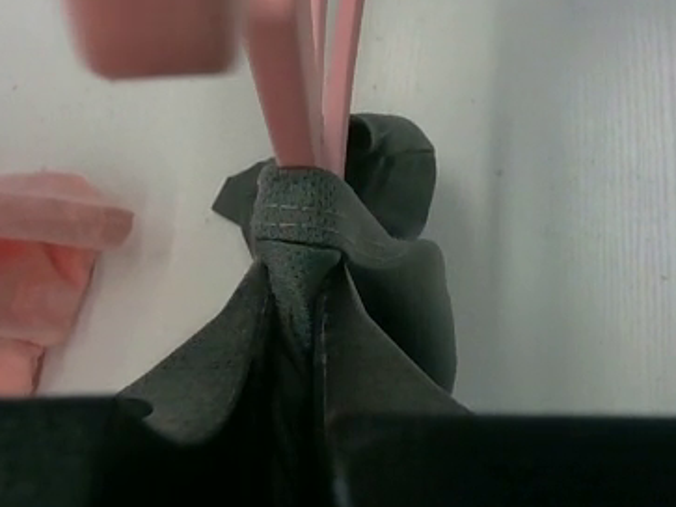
* **viewer distance to point [643, 485]:** 3.5 centimeters
* **viewer distance to point [540, 265]:** 45.1 centimeters
* **viewer distance to point [500, 388]:** 44.9 centimeters
* **viewer distance to point [311, 189]:** 12.5 centimeters
* **viewer distance to point [339, 312]:** 11.5 centimeters
* **viewer distance to point [62, 491]:** 3.9 centimeters
* **point [401, 36] camera distance:** 48.5 centimeters
